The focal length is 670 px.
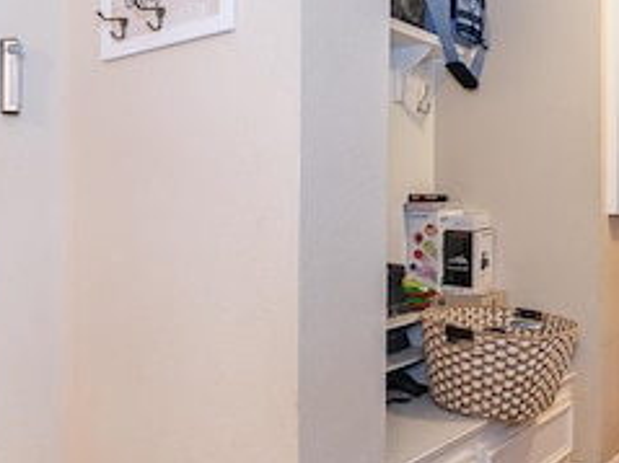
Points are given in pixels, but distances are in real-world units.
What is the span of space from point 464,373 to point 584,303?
80 centimetres

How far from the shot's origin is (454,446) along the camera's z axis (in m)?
2.17

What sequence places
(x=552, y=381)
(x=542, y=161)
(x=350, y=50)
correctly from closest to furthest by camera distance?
1. (x=350, y=50)
2. (x=552, y=381)
3. (x=542, y=161)

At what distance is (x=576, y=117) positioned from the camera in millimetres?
2834

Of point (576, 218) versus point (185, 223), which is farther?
point (576, 218)

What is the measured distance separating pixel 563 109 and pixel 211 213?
2071 millimetres

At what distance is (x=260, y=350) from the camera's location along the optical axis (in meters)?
1.18

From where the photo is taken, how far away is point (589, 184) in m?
2.83

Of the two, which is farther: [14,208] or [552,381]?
[552,381]

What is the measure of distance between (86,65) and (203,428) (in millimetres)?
818

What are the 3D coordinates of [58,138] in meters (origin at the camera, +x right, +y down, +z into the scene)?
(-0.59, -0.22, 1.48)

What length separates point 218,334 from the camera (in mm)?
1238

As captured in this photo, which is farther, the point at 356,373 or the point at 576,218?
the point at 576,218

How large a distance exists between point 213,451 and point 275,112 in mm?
636

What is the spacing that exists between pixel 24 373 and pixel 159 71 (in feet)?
2.41

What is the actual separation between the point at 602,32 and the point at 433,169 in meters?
0.86

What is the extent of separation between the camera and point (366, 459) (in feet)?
4.30

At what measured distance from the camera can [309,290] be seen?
3.77 ft

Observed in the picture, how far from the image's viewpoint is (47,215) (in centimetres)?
146

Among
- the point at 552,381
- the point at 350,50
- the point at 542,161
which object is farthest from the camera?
the point at 542,161

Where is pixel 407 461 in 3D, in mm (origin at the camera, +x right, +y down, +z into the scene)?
(249, 625, 1937)

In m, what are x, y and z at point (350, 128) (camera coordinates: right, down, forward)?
(0.07, -0.19, 1.23)

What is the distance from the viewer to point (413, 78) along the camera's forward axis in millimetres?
2978
